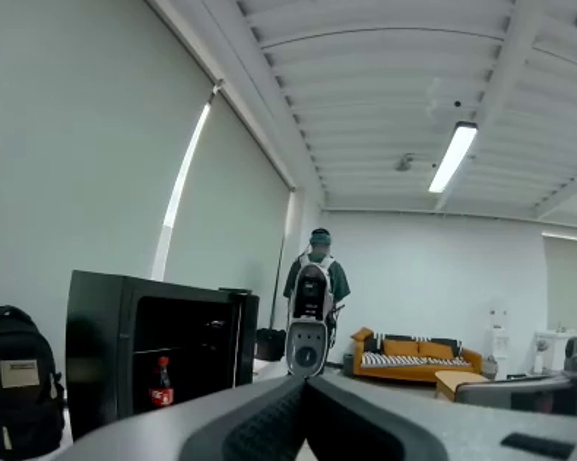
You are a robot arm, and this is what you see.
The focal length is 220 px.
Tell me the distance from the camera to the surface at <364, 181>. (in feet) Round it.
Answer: about 11 ft
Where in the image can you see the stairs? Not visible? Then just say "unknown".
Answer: unknown
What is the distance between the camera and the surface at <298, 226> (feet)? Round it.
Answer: about 10 ft
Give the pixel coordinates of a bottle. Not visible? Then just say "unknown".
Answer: <161, 381>
